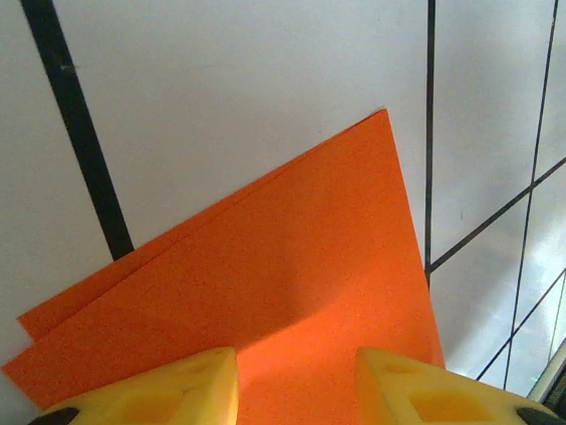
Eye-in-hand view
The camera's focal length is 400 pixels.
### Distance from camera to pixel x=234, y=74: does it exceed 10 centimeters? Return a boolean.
false

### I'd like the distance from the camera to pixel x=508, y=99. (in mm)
Somewhere near 160 millimeters.

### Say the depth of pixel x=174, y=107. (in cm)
It's roughly 7.0 centimeters from the lens.

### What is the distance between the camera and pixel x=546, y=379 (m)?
I'd estimate 0.345 meters.

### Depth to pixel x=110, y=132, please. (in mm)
Depth: 64 millimeters.

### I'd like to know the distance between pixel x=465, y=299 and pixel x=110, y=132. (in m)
Estimated: 0.168 meters.

